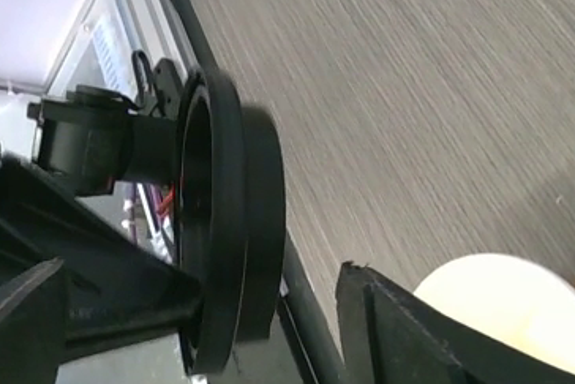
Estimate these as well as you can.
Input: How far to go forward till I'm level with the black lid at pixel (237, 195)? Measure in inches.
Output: 0.6 in
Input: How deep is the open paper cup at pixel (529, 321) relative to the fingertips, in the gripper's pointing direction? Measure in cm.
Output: 3.0 cm
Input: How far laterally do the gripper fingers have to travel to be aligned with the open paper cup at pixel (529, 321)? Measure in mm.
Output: Right by 118 mm
